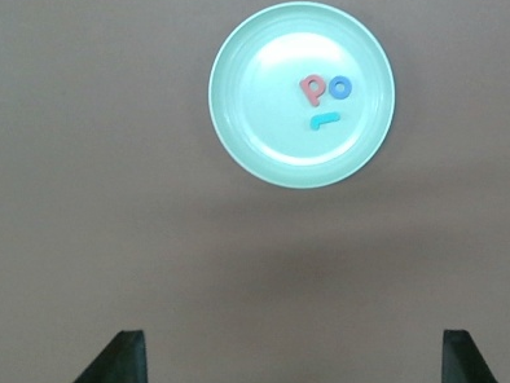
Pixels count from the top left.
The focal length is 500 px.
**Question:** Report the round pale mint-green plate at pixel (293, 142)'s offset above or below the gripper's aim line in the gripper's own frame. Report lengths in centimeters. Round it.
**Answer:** up by 4

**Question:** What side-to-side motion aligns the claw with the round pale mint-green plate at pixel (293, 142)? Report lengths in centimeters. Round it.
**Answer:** left by 3

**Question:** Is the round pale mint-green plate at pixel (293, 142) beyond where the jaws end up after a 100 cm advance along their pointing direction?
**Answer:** no

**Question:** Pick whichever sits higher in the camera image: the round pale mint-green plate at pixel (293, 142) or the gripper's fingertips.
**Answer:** the round pale mint-green plate at pixel (293, 142)

